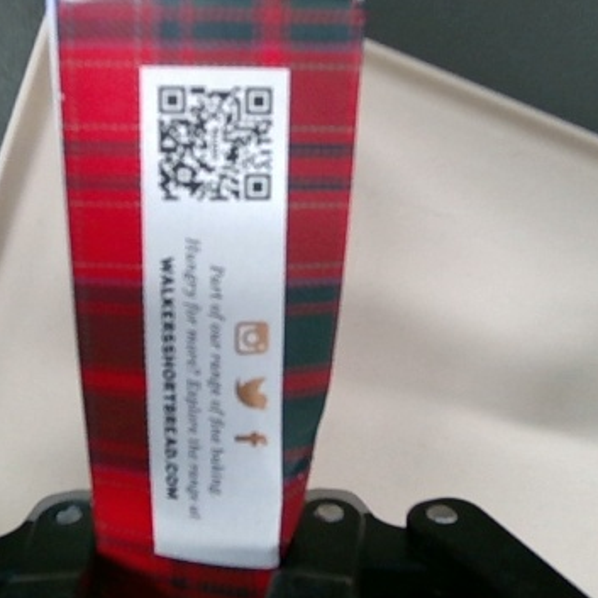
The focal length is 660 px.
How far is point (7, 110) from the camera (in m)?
0.232
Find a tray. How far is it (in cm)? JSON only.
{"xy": [509, 319], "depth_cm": 26.5}
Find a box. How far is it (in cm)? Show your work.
Location: (202, 285)
Edge pixels: (76, 304), (341, 293)
Size in pixels = √((341 - 76)² + (304 - 293)²) = 265 px
Real size ≈ 3.4 cm
Distance = focal length × real size / size in pixels = 660 × 3.4 / 265 = 8.5 cm
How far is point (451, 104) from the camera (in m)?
0.254
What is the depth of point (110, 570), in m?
0.098
